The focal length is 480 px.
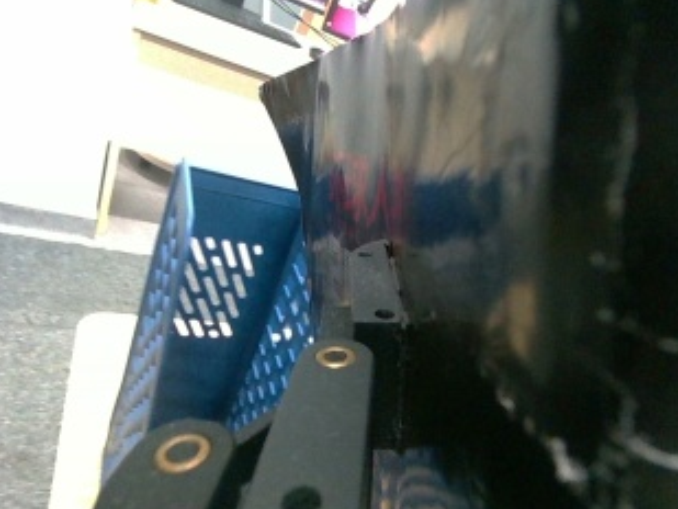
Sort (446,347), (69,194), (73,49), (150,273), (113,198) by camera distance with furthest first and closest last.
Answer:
1. (113,198)
2. (69,194)
3. (73,49)
4. (150,273)
5. (446,347)

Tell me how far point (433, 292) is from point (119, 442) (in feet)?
1.054

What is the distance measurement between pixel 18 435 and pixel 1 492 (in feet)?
0.381

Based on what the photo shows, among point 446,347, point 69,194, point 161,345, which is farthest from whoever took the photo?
point 69,194

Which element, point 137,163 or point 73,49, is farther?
point 137,163

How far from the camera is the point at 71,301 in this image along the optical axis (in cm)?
129.9

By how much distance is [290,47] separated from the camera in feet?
5.273

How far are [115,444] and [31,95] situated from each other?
1280 millimetres

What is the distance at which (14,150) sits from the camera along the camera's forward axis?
4.422 feet

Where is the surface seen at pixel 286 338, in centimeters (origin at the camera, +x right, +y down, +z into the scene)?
(-3.4, 5.4, 30.9)

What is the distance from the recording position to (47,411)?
1.032 meters

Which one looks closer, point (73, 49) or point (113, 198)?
point (73, 49)

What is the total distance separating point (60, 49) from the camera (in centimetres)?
124.0

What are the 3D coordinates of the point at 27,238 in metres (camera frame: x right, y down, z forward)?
(-0.927, -0.049, 1.435)

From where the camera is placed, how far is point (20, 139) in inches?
52.67

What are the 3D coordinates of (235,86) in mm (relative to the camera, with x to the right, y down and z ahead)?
(-310, -508, 1447)

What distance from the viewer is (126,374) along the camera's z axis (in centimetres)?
32.8

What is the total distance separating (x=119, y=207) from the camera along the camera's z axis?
173.8cm

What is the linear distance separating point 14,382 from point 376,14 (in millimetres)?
1640

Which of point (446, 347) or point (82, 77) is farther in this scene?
point (82, 77)

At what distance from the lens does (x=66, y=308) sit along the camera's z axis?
4.189 ft

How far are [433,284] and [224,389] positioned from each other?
1.106 ft

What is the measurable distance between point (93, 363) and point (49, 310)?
941 mm
